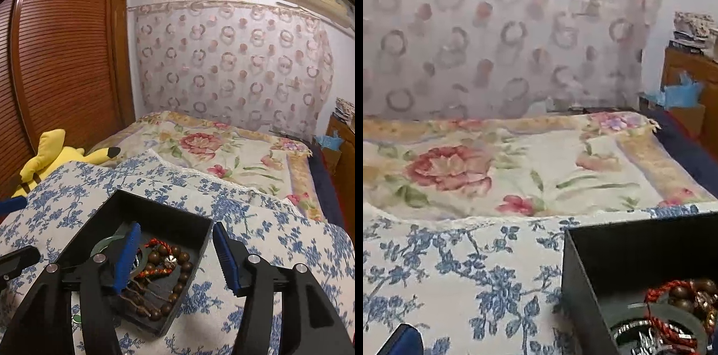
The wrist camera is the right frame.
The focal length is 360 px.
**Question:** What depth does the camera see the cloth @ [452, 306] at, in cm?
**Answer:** 24

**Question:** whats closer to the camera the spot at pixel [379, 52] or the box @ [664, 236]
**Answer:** box @ [664, 236]

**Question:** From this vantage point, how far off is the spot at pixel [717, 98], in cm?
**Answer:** 172

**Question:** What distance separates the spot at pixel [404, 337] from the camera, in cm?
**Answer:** 10

